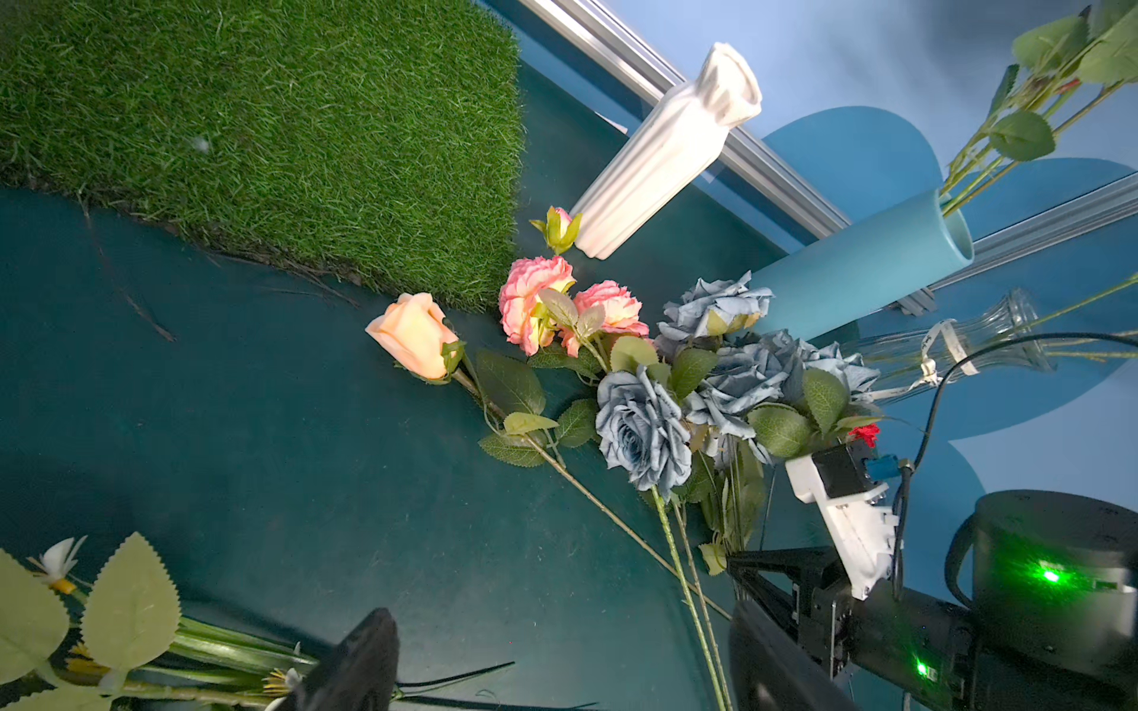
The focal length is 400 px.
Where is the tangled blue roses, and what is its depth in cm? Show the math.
Position in the image: (641, 425)
Endpoints: (618, 371), (666, 499)
Apparent span = sqrt((666 - 618)^2 + (499 - 371)^2) = 137 px
True span: about 9.5 cm
Distance from the camera = focal length * true span / apparent span = 400 * 9.5 / 137 = 27.7 cm
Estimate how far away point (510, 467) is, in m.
0.306
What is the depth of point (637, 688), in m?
0.321
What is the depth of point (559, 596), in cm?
30.4
